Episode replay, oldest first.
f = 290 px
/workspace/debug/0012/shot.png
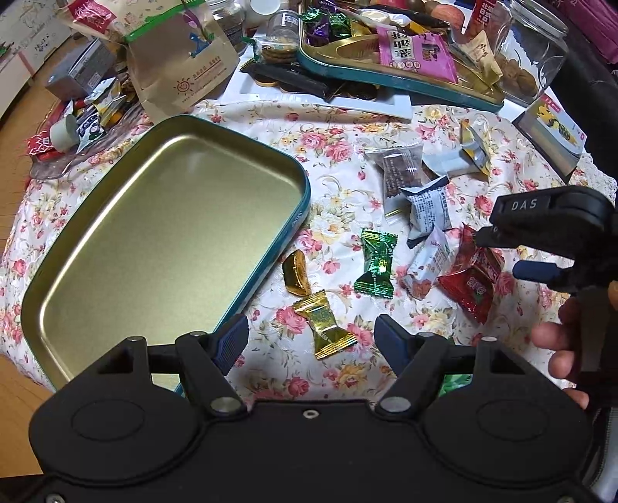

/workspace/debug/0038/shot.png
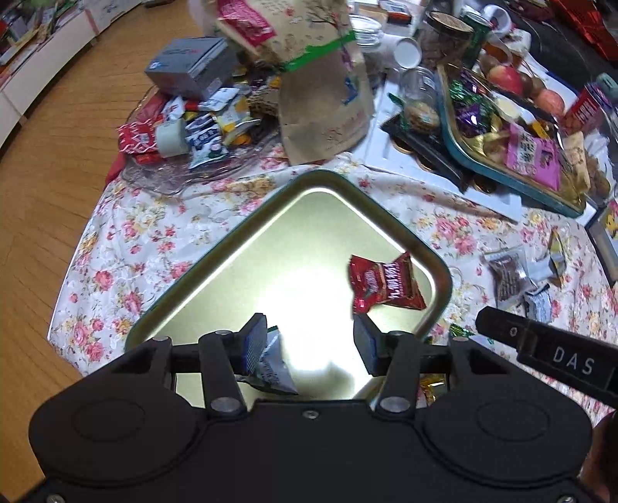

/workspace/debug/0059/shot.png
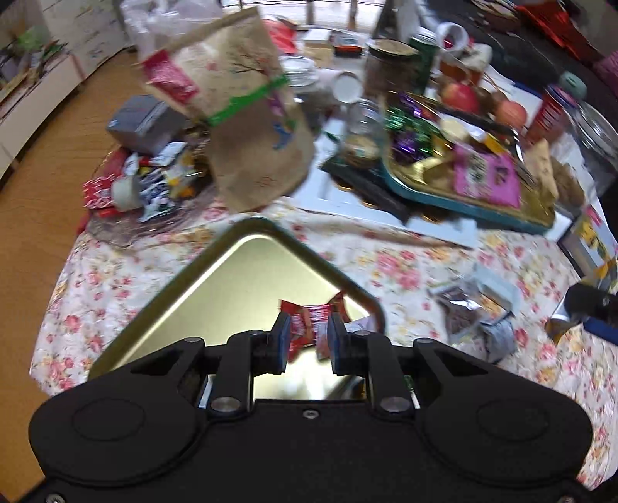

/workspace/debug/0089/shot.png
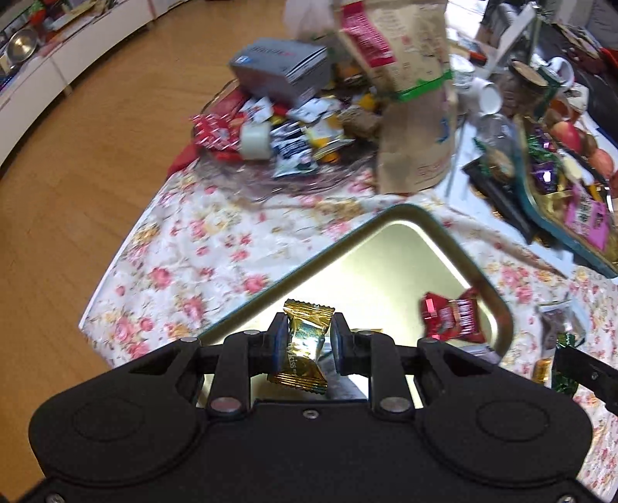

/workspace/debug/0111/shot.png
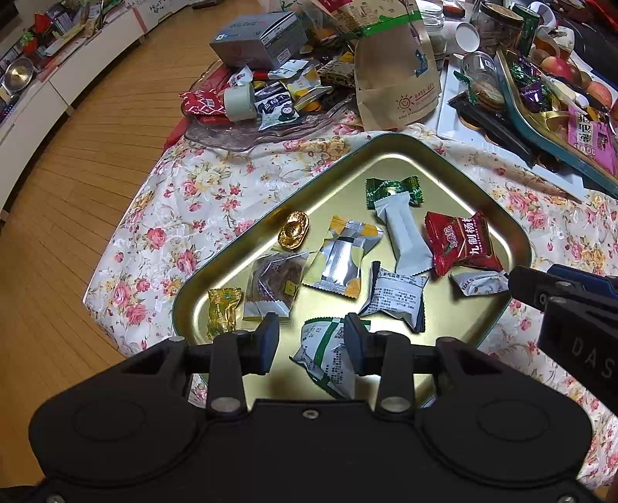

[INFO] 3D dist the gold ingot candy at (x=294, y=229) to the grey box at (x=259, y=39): 0.242 metres
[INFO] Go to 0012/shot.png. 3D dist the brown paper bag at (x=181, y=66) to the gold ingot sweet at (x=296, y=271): 0.276 metres
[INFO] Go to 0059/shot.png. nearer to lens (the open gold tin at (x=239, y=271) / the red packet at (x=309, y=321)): the red packet
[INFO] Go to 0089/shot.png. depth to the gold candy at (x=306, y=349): 0.137 metres
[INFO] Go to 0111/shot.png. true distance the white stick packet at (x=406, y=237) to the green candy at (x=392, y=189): 0.055 metres
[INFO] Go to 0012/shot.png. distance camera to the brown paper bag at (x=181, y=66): 0.263 metres
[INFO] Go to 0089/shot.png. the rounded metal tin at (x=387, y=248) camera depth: 0.311 metres
